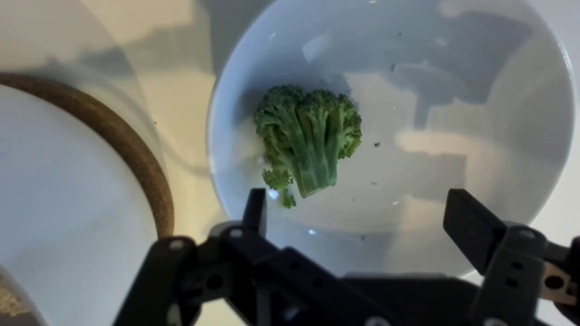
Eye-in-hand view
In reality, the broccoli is 2.3 in wide.
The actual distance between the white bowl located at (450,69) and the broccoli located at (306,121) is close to 3.6 in.
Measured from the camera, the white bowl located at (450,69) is 7.7 in away.
